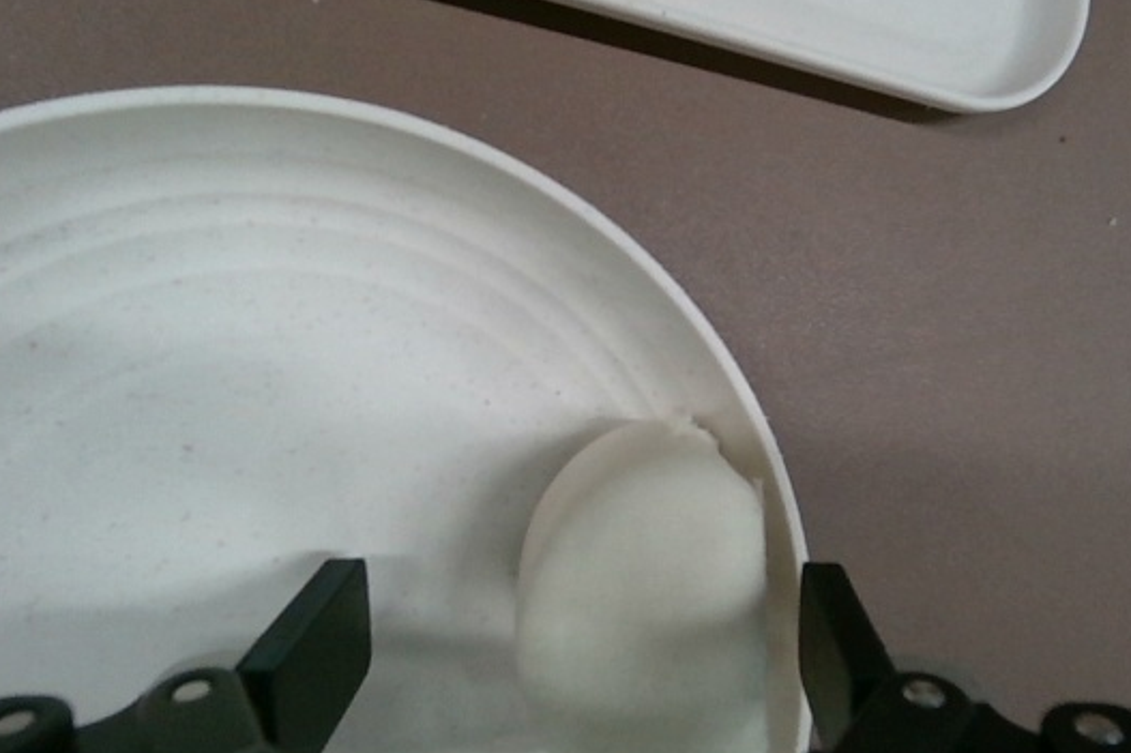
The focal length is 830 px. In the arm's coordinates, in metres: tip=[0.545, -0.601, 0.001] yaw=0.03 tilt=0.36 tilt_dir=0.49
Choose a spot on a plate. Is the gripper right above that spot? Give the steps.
Plate: pixel (243, 340)
Going straight down, the gripper lands at: (583, 619)
Offset right in the image ≈ -0.062 m
Offset up in the image ≈ 0.056 m
Image right, in the arm's axes = (cos(yaw), sin(yaw)) = (cos(0.03), sin(0.03)) = (1.000, 0.030)
Image up, in the arm's axes = (-sin(yaw), cos(yaw)) = (-0.030, 1.000)
Move = offset right × image right + offset up × image up = -0.062 × (1.000, 0.030) + 0.056 × (-0.030, 1.000) = (-0.064, 0.054) m
Goal = tip + move = (0.545, -0.601) + (-0.064, 0.054) = (0.481, -0.547) m
Distance to move = √((-0.064)² + 0.054²) = 0.084 m
Lined up (within 0.02 m)? 0.084 ≥ 0.02, so no
